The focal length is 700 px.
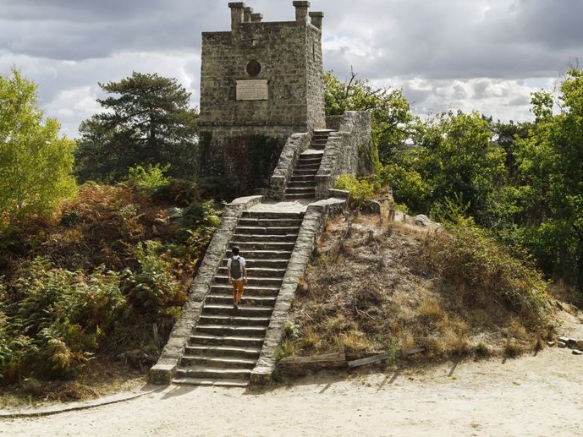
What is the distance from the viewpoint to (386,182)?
3043 cm

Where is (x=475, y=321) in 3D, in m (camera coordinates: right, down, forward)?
(4.13, 2.31, 15.70)

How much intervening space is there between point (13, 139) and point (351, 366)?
1109 cm

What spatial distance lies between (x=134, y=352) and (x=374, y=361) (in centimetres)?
503

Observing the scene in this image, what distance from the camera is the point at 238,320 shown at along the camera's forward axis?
51.1 feet

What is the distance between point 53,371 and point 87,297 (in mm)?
1961

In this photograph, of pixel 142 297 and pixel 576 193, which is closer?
pixel 142 297

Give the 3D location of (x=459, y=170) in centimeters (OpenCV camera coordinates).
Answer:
(799, -229, 3326)

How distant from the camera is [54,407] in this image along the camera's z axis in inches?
511

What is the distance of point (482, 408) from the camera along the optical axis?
12.2m

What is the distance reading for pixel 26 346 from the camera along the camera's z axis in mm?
14563

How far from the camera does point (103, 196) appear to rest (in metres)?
20.3

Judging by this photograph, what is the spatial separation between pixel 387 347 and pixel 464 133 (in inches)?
839

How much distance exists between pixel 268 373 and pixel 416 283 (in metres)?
4.50

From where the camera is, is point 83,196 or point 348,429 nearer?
point 348,429

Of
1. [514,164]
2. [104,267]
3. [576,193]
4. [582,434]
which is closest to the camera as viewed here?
[582,434]

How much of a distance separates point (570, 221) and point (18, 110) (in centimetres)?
1984

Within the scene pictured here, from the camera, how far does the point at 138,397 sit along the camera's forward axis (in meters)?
13.4

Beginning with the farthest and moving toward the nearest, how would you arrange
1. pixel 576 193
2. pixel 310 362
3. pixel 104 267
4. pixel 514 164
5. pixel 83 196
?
pixel 514 164, pixel 576 193, pixel 83 196, pixel 104 267, pixel 310 362

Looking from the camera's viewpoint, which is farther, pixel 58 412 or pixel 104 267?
pixel 104 267

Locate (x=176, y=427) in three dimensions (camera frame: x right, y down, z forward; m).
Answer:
(-1.92, 3.49, 11.81)

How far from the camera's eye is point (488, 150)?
34.0m

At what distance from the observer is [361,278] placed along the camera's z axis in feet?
53.5
